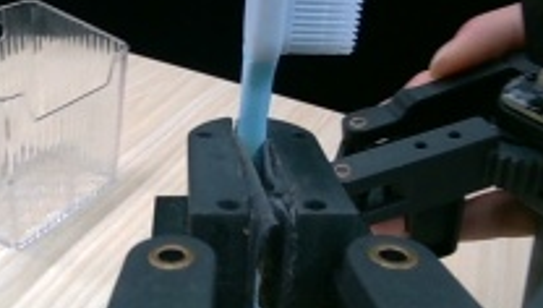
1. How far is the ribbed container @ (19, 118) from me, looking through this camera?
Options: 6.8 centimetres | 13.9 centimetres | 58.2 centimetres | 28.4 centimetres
28.4 centimetres
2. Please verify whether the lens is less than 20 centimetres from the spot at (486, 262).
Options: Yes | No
No
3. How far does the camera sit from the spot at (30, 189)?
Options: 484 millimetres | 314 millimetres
314 millimetres
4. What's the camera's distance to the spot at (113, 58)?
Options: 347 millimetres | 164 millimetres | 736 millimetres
347 millimetres
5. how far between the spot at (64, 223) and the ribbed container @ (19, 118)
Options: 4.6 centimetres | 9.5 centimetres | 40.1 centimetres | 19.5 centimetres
9.5 centimetres
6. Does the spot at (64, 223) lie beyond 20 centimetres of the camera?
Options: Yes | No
Yes
